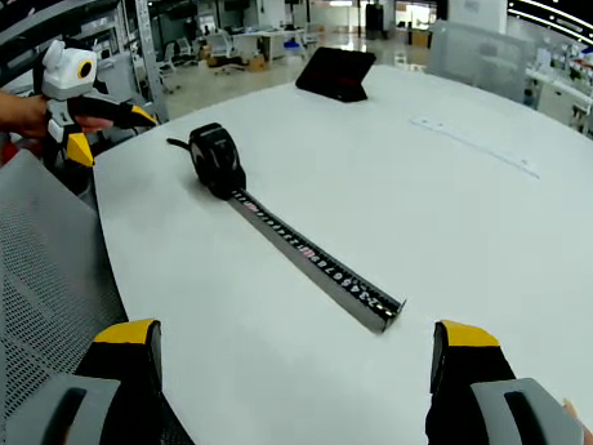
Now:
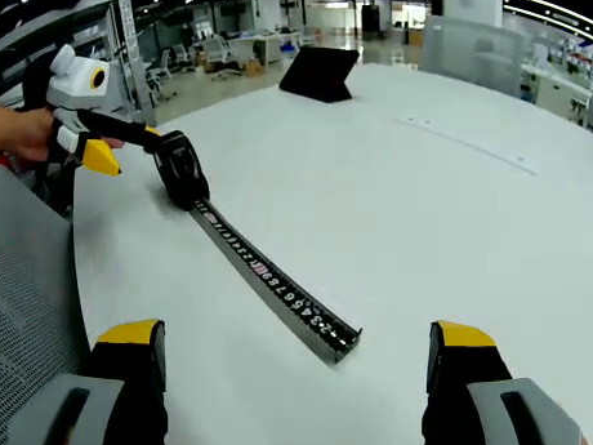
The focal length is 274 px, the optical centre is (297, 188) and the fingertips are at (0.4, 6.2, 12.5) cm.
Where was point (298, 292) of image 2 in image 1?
[345, 272]
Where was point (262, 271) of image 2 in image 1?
[309, 254]
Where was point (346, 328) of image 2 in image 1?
[390, 301]
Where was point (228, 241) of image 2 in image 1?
[273, 228]
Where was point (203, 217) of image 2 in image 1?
[242, 206]
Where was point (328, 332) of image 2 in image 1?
[375, 305]
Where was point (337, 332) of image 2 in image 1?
[383, 304]
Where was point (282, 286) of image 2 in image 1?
[331, 267]
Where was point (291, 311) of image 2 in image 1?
[342, 288]
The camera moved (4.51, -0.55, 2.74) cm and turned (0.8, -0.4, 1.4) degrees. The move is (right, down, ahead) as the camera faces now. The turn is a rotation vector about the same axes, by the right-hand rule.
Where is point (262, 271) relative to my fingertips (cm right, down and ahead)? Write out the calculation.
Same point in image 1: (309, 254)
Lens distortion: small
With the camera's turn undone = (309, 254) rotated by (-0.8, 0.4, -1.4) degrees = (313, 258)
Shift in x = 313 - 262 = 51 px
Pixels from centre = 313 - 297 = 16 px
Depth = (focal length * move right - pixels from centre * move ahead) / shift = (274 * 4.51 - 16 * 2.74) / 51 = (1235.74 - 43.84) / 51 = 1191.9 / 51 = 23.4 cm
Right of the camera ~ -3.1 cm
Down from the camera ~ 7.4 cm
Offset = (right, down, depth) - fingertips = (-3.1, 7.4, 23.4) - (0.4, 6.2, 12.5) = (-3.5, 1.2, 10.9) cm
Would closing now pinch that exact spot? no
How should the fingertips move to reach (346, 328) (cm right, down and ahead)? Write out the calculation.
Same point in image 1: (390, 301)
Lens distortion: too large to triangulate
Estimated depth ~ 17.1 cm
Right of the camera ~ 3.4 cm
Down from the camera ~ 9.7 cm
Offset = (right, down, depth) - fingertips = (3.4, 9.7, 17.1) - (0.4, 6.2, 12.5) = (3.0, 3.5, 4.6) cm
Would closing now pinch that exact spot? no
